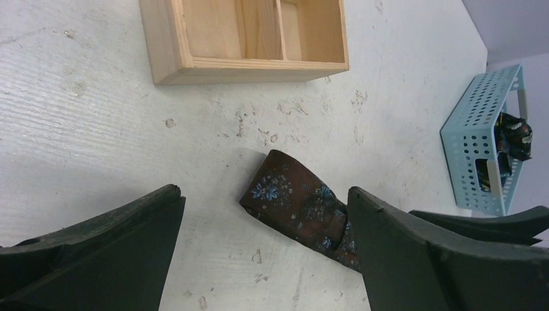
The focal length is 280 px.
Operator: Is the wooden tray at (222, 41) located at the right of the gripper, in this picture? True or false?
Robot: False
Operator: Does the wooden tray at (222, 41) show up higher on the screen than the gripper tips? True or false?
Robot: True
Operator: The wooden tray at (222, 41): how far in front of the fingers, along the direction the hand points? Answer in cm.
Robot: 13.8 centimetres
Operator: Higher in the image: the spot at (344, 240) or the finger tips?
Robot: The finger tips
